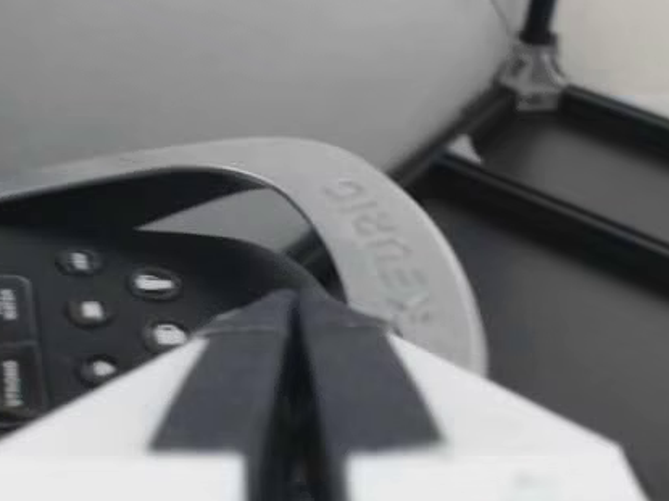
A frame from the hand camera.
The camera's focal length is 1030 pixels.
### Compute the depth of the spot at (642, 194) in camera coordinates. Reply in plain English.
Relative to the camera, the spot at (642, 194) sits at a depth of 72.4 centimeters.

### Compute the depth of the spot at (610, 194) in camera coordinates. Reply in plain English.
Relative to the camera, the spot at (610, 194) sits at a depth of 72.1 centimeters.

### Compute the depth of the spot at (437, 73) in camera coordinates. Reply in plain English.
Relative to the camera, the spot at (437, 73) sits at a depth of 70.7 centimeters.

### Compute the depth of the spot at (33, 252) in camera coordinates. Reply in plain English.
Relative to the camera, the spot at (33, 252) sits at a depth of 19.7 centimeters.

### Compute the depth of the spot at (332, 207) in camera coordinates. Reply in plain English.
Relative to the camera, the spot at (332, 207) sits at a depth of 20.1 centimeters.

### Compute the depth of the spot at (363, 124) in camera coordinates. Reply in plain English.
Relative to the camera, the spot at (363, 124) sits at a depth of 65.1 centimeters.

